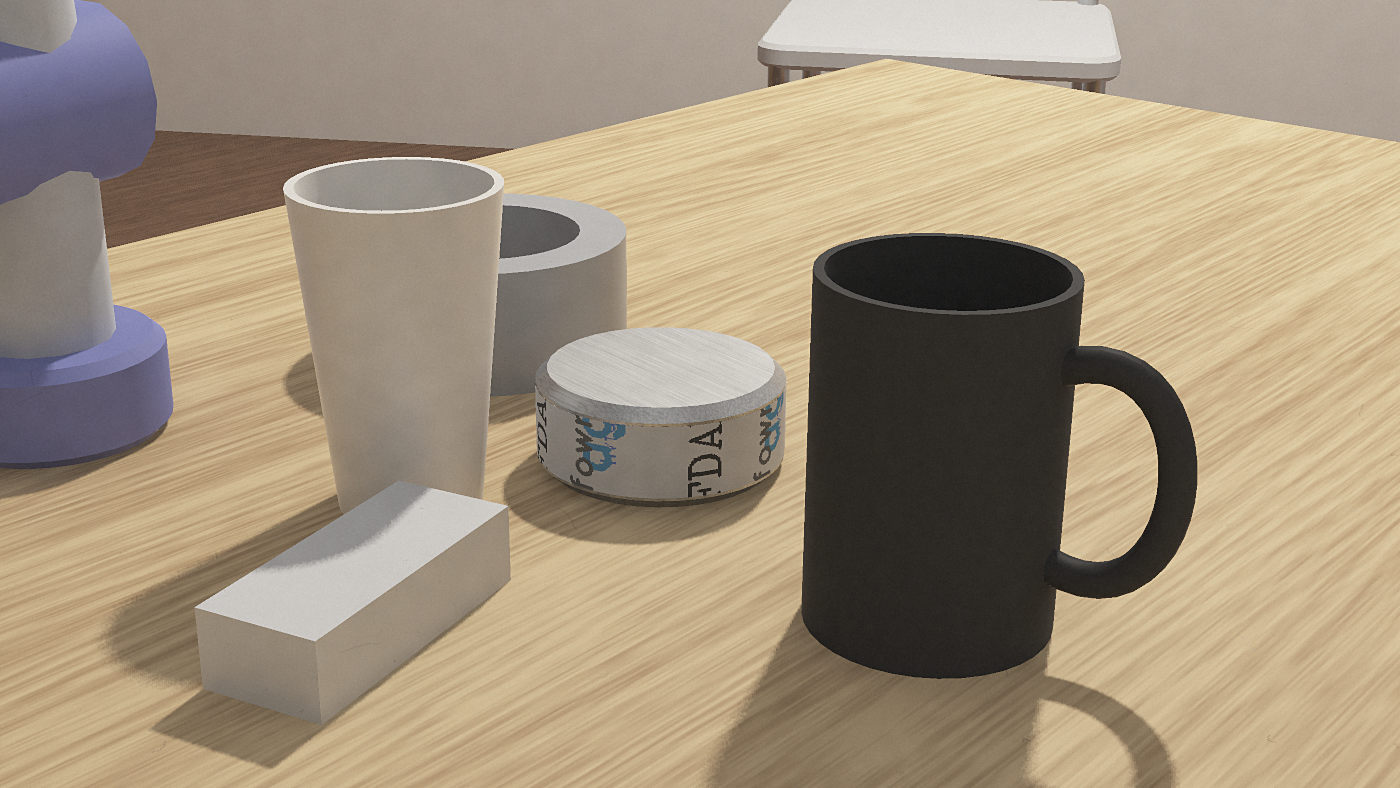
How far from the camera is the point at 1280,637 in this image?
1.687 ft

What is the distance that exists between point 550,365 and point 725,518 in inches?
3.23

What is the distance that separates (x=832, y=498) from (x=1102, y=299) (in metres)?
0.34

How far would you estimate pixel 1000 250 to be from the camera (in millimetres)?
513

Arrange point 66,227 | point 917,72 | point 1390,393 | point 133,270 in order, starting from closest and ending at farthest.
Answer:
point 66,227 < point 1390,393 < point 133,270 < point 917,72

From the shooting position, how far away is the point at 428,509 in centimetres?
53.0

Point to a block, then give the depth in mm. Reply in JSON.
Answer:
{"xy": [352, 600], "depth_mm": 478}

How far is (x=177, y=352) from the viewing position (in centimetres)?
72.2

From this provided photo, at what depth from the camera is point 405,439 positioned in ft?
1.83

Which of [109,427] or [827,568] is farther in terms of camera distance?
[109,427]

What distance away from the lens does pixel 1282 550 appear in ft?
1.86

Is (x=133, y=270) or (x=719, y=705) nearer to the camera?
(x=719, y=705)

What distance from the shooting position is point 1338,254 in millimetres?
861

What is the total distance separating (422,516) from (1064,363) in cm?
18.8

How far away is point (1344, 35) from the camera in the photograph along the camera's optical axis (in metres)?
3.27

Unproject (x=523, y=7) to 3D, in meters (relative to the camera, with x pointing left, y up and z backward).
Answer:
(0.341, 0.746, -3.505)

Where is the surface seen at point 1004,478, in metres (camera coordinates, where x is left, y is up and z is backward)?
(-0.079, -0.022, -0.472)

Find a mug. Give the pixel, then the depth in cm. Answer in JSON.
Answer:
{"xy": [960, 453], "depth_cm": 46.7}

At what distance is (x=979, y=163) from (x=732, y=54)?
250.8 cm
